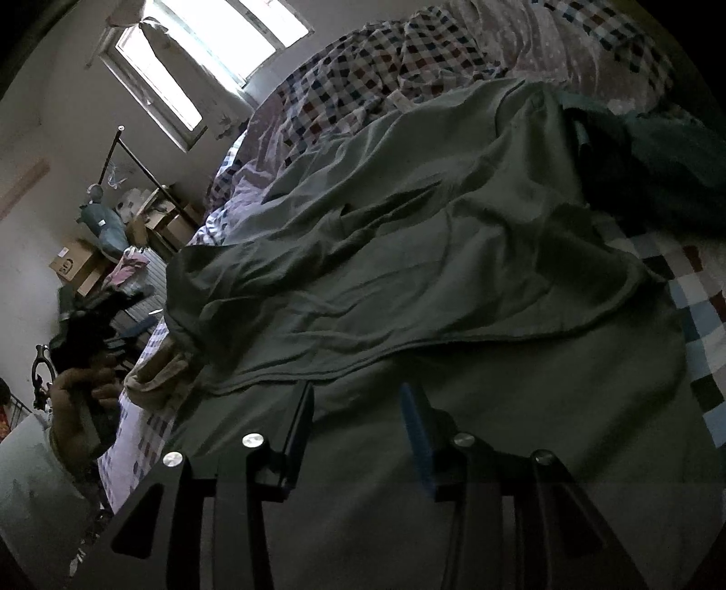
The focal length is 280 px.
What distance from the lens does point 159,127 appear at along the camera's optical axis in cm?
100.3

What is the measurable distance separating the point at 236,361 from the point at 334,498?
206 mm

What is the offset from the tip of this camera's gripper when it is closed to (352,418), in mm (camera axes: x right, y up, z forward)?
(-4, -27, 34)

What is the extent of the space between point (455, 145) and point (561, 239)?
9.54 inches

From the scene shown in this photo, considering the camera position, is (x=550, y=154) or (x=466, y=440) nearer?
(x=466, y=440)

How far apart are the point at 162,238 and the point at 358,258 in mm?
1480

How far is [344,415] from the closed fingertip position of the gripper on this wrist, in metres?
0.045

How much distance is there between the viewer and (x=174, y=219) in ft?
4.031

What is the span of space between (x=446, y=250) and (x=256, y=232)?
39.0cm

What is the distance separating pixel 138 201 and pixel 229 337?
1695mm

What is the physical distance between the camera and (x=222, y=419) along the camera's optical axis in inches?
9.06

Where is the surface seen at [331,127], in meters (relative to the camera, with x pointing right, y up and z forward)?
(-0.060, 0.420, 0.525)

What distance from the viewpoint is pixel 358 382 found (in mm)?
173

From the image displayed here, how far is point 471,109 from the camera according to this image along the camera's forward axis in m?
0.270

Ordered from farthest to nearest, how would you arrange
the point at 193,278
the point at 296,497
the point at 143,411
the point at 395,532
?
the point at 143,411 → the point at 193,278 → the point at 296,497 → the point at 395,532

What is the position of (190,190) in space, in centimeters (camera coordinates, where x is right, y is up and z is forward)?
(-97.6, 72.4, 130.4)

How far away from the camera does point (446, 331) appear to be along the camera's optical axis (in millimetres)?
164

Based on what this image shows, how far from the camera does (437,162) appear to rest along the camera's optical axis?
315 mm

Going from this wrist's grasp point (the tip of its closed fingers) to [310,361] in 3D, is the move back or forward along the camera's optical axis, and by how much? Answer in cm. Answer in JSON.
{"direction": "forward", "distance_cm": 8.9}

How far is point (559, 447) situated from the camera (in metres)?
0.094

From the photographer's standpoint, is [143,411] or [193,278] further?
[143,411]

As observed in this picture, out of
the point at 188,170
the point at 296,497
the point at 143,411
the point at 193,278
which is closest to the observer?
the point at 296,497

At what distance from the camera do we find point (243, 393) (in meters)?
0.244

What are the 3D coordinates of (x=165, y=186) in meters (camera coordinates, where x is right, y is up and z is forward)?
(-1.154, 0.770, 1.256)

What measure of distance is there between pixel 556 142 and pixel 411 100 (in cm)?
39.1

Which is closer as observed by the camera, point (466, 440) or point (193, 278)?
point (466, 440)

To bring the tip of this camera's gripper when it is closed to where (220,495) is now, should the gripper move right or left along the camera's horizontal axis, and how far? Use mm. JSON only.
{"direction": "left", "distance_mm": 35}
